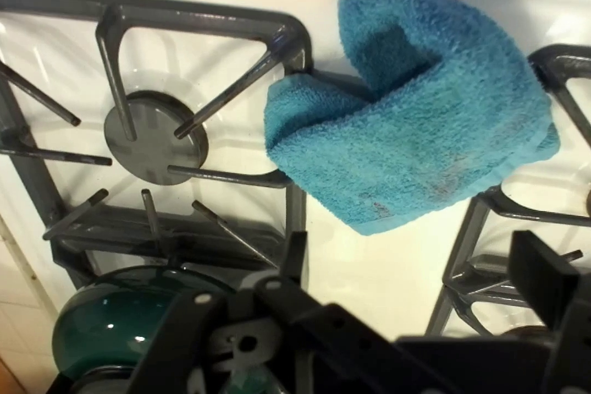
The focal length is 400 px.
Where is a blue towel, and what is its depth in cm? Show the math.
Pixel: (420, 146)
Endpoints: (276, 165), (514, 41)
Apparent size = sqrt((514 - 276)**2 + (165 - 41)**2) = 268 px
Physical size ~ 14.6 cm
Distance from the camera = focal length * physical size / apparent size = 400 * 14.6 / 268 = 21.8 cm
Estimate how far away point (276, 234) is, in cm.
39.5
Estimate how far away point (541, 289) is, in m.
0.140
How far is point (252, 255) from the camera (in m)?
0.403
